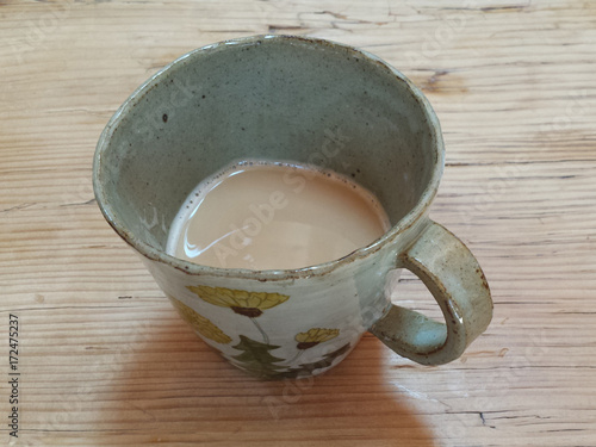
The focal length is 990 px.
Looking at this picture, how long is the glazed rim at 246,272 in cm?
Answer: 9.0 cm, roughly.
